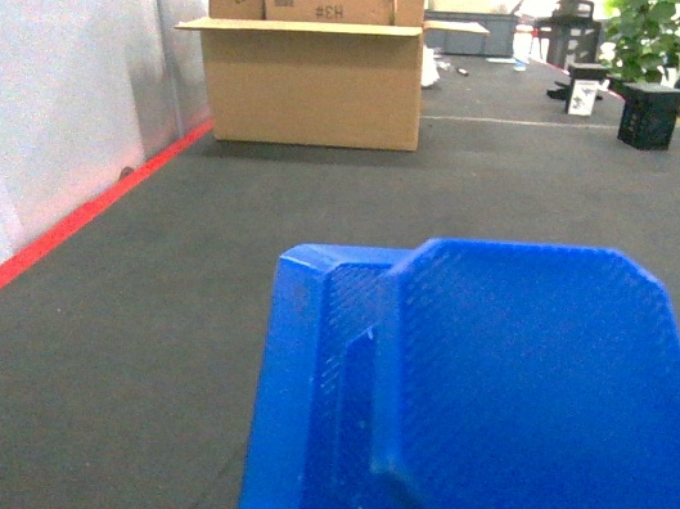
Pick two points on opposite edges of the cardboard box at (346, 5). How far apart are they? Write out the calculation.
True span ≈ 26.8 cm
Edge pixels: (265, 5), (393, 5)
Span in pixels = 393 − 265 = 128 px
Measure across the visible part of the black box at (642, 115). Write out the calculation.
True span ≈ 12.4 cm
Edge pixels: (623, 114), (675, 119)
Span in pixels = √((675 − 623)² + (119 − 114)²) = 52 px
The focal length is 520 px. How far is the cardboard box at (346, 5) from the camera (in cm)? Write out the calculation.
Depth = focal length × true span / span in pixels = 520 × 26.8 / 128 = 108.9 cm
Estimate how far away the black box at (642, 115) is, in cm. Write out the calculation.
Depth = focal length × true span / span in pixels = 520 × 12.4 / 52 = 124.0 cm
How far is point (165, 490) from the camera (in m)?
0.380
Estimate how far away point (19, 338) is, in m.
0.535
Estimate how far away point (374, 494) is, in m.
0.064
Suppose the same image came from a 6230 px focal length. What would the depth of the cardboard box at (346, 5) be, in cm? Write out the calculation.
Depth = focal length × true span / span in pixels = 6230 × 26.8 / 128 = 1304.4 cm
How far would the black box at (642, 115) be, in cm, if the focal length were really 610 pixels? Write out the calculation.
Depth = focal length × true span / span in pixels = 610 × 12.4 / 52 = 145.5 cm
